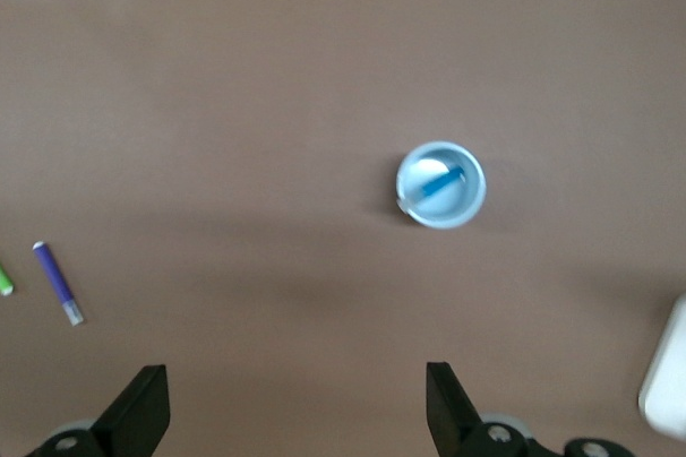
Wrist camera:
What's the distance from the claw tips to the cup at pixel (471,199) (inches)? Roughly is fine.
15 inches.
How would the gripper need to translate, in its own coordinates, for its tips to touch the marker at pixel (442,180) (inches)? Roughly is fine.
6 inches right / 2 inches up / 15 inches forward.
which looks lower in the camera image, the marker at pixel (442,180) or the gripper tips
The gripper tips.
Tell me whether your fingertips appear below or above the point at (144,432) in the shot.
Above.
